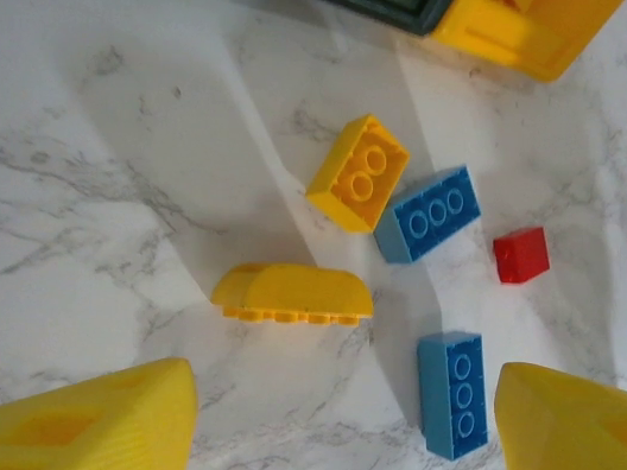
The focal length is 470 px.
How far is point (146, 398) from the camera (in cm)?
7.4
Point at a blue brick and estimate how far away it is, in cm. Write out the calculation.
Location: (450, 357)
Edge pixels: (420, 398), (483, 394)
Span in pixels = √((483 − 420)² + (398 − 394)²) = 63 px
Real span ≈ 3.6 cm
Depth = focal length × real span / span in pixels = 470 × 3.6 / 63 = 26.9 cm
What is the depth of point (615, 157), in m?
0.43
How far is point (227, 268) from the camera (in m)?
0.20
